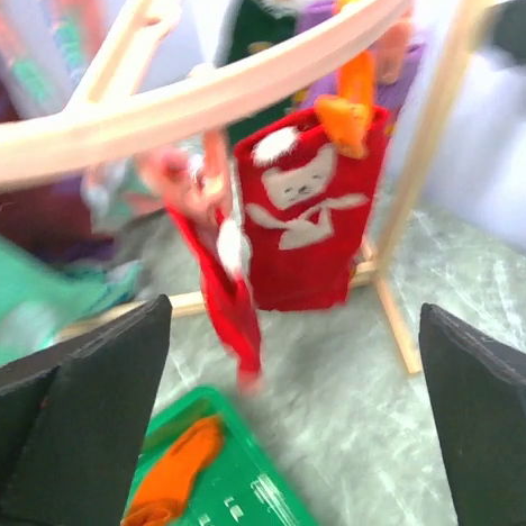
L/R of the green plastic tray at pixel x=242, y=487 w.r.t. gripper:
left
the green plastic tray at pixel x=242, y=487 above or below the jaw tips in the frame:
below
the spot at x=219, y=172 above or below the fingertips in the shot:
above
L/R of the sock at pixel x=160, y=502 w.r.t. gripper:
left
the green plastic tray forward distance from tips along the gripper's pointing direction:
0.017 m
